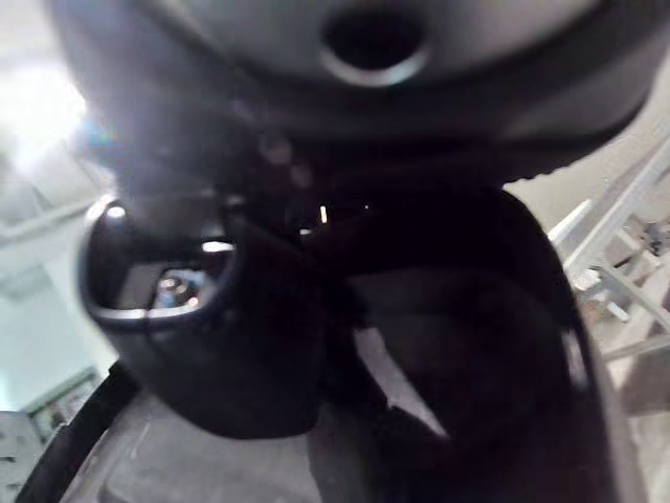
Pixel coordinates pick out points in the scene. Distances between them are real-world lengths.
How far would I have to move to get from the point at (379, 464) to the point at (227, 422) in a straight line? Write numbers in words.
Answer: Thirty-six millimetres.
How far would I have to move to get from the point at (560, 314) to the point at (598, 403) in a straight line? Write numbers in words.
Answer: Nineteen millimetres.
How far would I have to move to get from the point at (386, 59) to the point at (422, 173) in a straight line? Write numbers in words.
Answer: Twenty-one millimetres.
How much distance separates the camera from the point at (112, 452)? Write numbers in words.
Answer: One hundred fifty-seven millimetres.
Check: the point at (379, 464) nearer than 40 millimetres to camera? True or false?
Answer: False.
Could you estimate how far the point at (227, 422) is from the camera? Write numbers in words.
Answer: Sixty-nine millimetres.
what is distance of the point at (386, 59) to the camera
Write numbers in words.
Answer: Forty-six millimetres.
